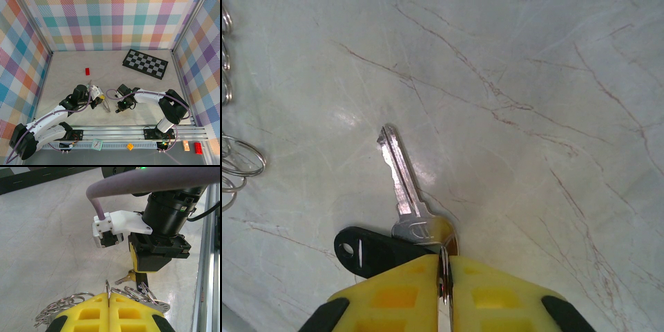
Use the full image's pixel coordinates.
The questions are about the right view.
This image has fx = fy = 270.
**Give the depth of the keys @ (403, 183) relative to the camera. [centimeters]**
The camera is 9 cm from the keys @ (403, 183).

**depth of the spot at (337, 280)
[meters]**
Its depth is about 0.12 m.

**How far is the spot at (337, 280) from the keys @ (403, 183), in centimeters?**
roughly 6 cm

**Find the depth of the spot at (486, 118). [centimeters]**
I'd estimate 8 cm.

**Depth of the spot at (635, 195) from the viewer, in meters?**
Looks like 0.07 m.

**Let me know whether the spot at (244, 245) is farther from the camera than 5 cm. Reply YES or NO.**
YES

